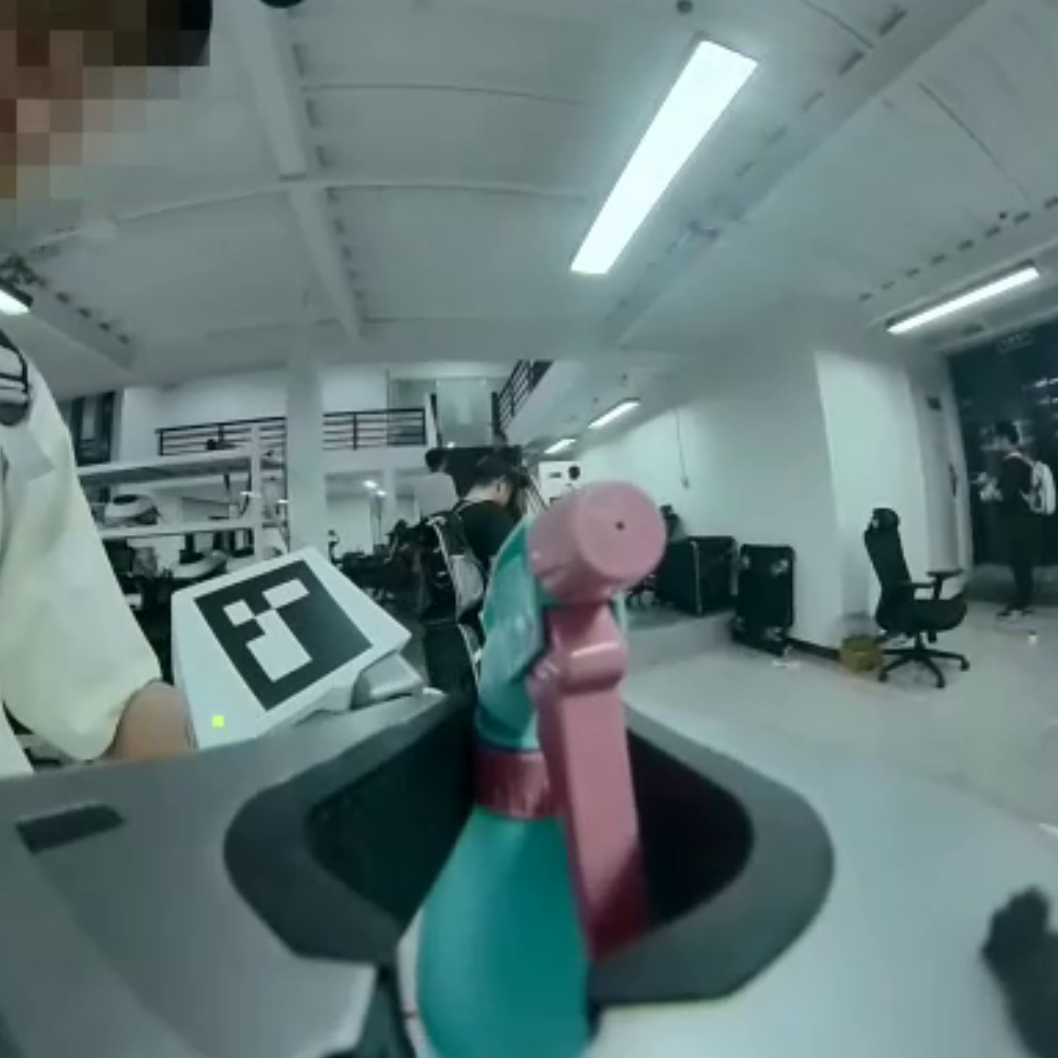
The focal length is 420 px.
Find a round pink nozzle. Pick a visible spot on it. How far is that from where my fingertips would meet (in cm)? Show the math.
Where the fingertips would meet: pixel (507, 693), depth ≈ 10.7 cm
Round pink nozzle: pixel (598, 540), depth ≈ 7.5 cm
Ahead = object depth − fingertip depth = 7.5 − 10.7 = -3.2 cm
Right of the fingertips ≈ 1.9 cm
Down from the fingertips ≈ -4.5 cm
Straight-line distance = √(ahead² + right² + down²) = √((-3.2)² + 1.9² + (-4.5)²) = 5.8 cm
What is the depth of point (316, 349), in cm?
305.5
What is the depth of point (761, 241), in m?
2.35
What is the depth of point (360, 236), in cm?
208.2
